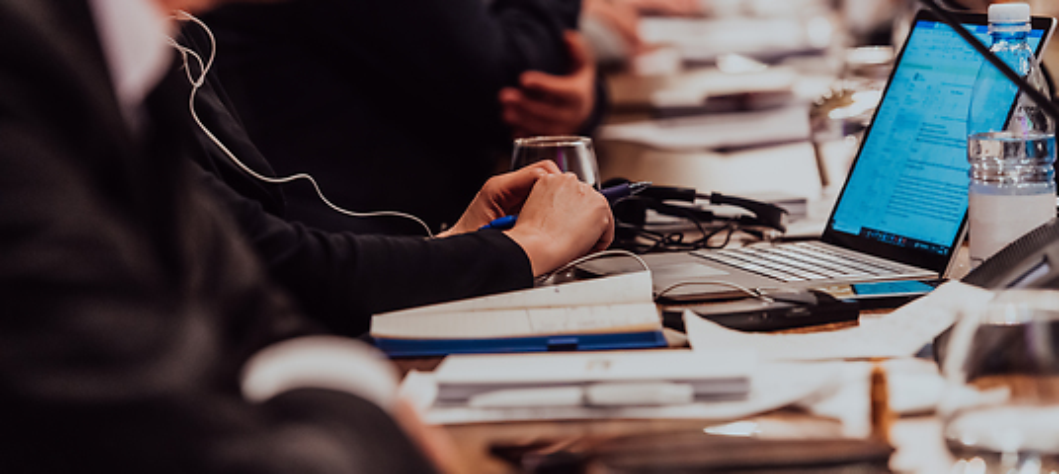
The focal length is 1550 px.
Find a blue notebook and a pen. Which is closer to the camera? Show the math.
Blue notebook: at (530, 320), depth ≈ 104.0 cm
Pen: at (605, 192), depth ≈ 132.3 cm
Comparison: 104.0 < 132.3
Answer: blue notebook
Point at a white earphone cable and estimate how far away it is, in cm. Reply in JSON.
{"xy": [230, 155], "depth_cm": 122.9}
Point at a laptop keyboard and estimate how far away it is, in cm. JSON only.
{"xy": [801, 263], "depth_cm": 124.8}
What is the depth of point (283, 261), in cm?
110.3
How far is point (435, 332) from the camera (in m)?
1.03
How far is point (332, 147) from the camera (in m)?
1.74
